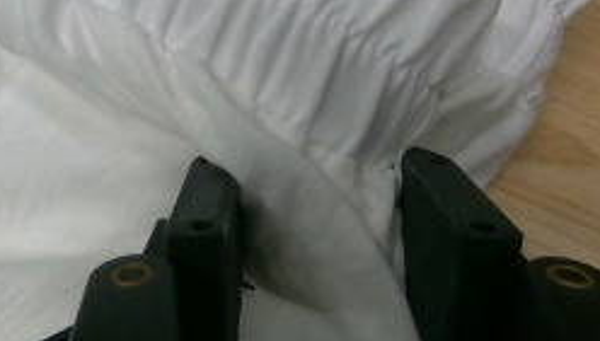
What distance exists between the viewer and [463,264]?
0.071 meters

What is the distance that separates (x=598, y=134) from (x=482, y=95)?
0.130ft

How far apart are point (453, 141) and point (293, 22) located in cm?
3.7

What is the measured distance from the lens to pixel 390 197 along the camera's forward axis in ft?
0.304

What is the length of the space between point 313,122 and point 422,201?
24 millimetres

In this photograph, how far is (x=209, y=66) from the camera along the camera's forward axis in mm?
96

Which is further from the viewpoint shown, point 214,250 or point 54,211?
point 54,211

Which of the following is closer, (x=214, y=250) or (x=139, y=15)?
(x=214, y=250)

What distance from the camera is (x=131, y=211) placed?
0.096m

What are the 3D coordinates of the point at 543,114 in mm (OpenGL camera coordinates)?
(51, 12, -115)

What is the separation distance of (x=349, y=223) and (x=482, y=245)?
0.073 ft

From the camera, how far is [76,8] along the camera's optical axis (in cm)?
10.0

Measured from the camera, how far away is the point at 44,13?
0.101 metres

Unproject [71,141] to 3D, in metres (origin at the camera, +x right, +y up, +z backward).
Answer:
(-0.047, 0.006, -0.105)

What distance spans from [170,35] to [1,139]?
0.044 m

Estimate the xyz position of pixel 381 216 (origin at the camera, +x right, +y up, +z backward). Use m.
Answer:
(0.014, -0.008, -0.090)

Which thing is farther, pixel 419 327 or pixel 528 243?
pixel 528 243

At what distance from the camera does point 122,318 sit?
59 mm

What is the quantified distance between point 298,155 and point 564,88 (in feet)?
0.243

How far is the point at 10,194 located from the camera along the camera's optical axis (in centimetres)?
9.8

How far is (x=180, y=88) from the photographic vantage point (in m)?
0.096
